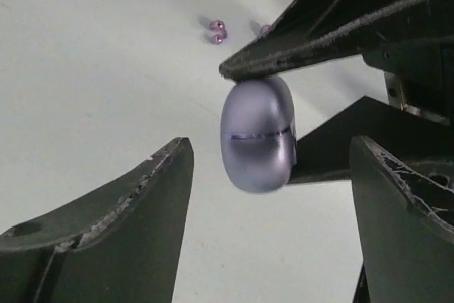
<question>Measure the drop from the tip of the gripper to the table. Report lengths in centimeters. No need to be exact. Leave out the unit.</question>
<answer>28</answer>
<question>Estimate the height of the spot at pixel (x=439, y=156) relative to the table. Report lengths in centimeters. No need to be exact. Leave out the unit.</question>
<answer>29</answer>
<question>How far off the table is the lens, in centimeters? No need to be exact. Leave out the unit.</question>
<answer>40</answer>
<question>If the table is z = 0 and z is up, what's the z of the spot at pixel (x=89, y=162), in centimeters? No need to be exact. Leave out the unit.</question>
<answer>0</answer>
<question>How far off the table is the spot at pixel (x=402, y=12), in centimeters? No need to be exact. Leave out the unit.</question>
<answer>32</answer>
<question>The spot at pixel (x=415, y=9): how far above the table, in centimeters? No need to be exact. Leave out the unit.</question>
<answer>33</answer>
